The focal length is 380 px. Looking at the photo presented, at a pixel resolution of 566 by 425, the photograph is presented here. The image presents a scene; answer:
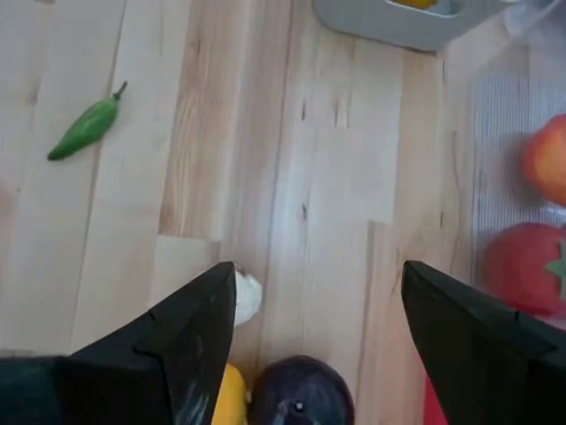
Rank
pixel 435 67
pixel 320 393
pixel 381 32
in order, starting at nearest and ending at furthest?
pixel 320 393 < pixel 381 32 < pixel 435 67

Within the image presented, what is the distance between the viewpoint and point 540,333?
66 mm

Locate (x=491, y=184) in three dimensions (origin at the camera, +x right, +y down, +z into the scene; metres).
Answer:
(0.180, -0.024, 0.331)

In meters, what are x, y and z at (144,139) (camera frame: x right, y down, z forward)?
(-0.095, -0.050, 0.263)

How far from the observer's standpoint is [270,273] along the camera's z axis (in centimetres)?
27.5

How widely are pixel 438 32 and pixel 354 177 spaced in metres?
0.130

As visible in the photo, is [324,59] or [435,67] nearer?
[324,59]

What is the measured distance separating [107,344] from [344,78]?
11.27 inches

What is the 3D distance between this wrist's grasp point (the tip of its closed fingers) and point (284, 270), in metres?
0.171

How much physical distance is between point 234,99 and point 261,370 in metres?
0.193

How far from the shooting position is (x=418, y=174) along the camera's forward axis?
1.030ft

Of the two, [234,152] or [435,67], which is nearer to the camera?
[234,152]

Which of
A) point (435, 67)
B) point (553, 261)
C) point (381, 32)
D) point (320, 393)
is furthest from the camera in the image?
point (435, 67)

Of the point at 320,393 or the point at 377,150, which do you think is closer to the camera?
the point at 320,393

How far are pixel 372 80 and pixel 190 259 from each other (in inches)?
7.86

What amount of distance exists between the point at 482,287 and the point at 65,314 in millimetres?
309

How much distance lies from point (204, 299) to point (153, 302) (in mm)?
192

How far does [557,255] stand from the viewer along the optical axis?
25.8 centimetres

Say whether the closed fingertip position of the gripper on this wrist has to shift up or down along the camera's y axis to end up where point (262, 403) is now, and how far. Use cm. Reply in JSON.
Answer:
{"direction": "down", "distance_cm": 9.3}

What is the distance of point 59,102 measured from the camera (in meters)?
0.252

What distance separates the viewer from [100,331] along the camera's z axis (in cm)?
24.4

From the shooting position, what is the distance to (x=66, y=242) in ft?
0.801

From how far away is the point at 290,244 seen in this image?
281 millimetres

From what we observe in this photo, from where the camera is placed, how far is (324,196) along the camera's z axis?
29.2cm

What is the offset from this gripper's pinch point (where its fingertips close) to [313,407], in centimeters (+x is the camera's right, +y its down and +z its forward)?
(0.7, 9.4, 11.2)

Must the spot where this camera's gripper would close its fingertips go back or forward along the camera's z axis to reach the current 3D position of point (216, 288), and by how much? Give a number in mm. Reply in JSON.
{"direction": "back", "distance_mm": 24}

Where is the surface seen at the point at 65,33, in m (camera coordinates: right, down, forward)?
(-0.147, -0.120, 0.257)
